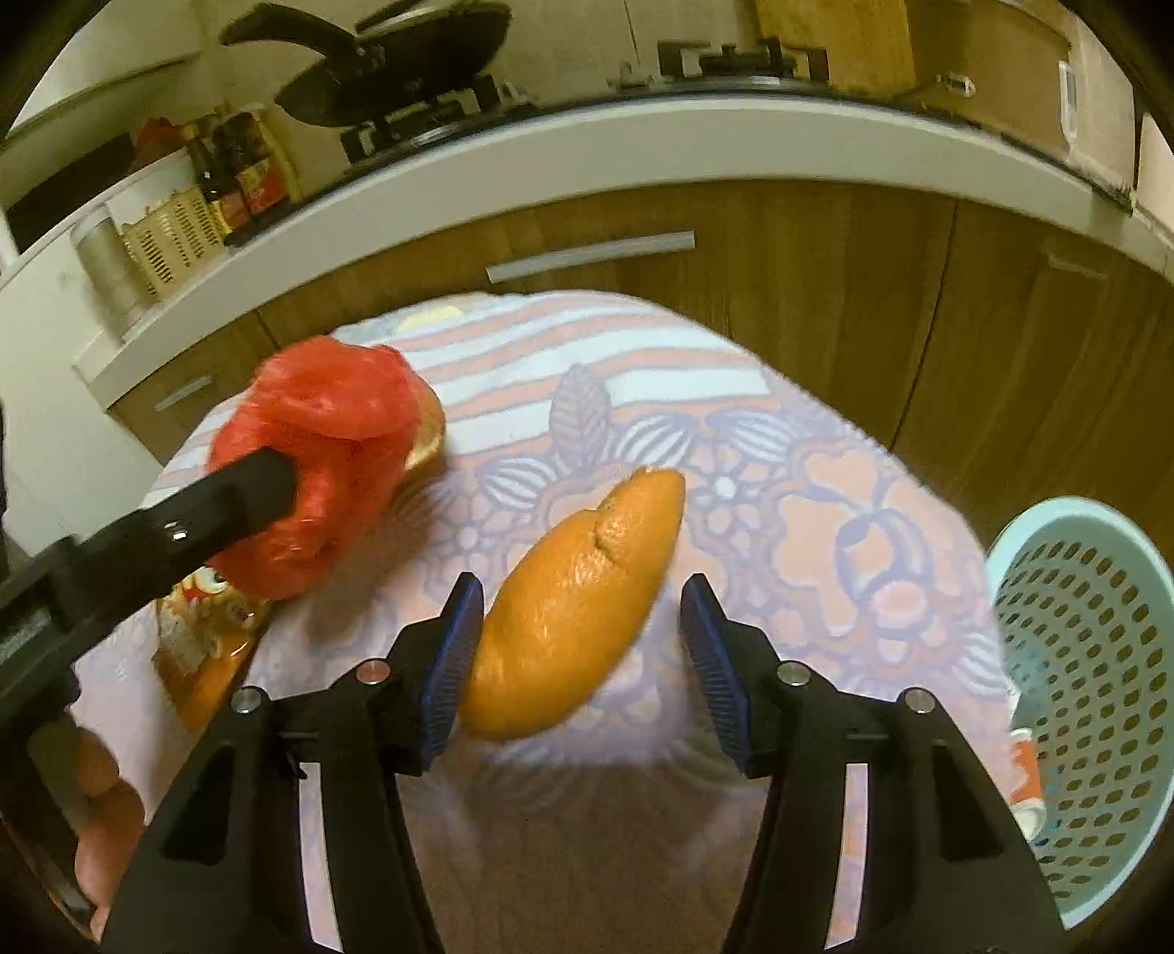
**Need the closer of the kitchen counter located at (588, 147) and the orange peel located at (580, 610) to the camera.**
the orange peel

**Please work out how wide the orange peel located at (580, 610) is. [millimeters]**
About 40 millimeters.

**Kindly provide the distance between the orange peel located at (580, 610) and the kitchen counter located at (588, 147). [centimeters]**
I get 25.3 centimeters.

